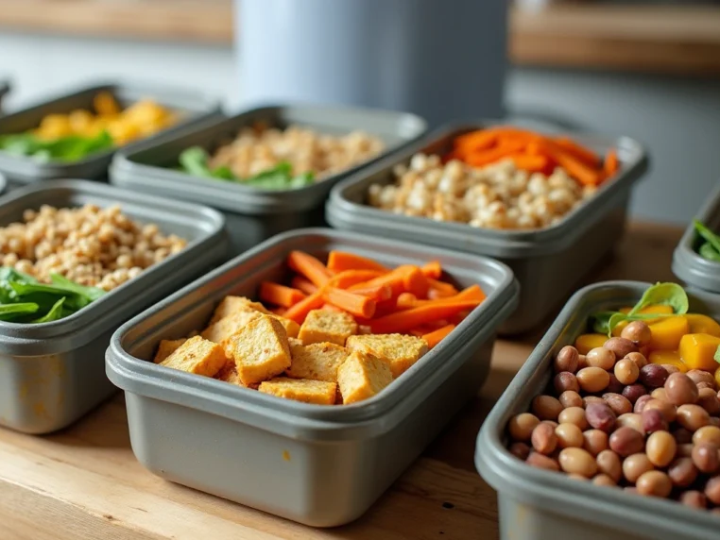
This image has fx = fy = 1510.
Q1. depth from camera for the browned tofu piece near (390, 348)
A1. Depth: 71.7 cm.

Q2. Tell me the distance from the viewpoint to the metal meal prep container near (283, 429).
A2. I'd estimate 65.0 cm.

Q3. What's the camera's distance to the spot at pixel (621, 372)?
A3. 67.3 cm or so.

